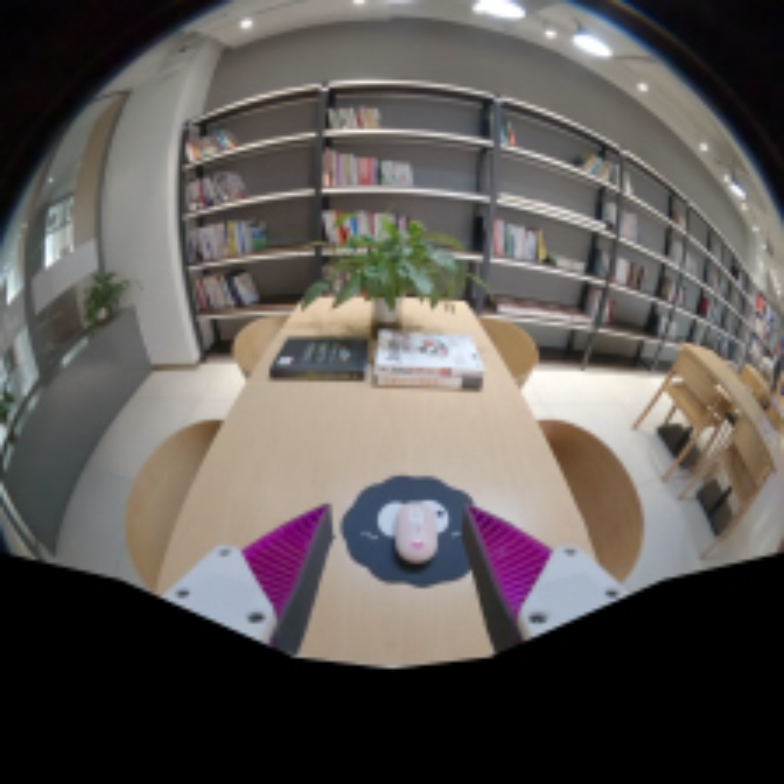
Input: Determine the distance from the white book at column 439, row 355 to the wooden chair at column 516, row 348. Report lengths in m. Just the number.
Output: 0.484
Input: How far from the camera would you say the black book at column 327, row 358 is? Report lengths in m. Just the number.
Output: 0.783
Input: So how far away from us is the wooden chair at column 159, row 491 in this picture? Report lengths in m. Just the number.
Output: 0.507
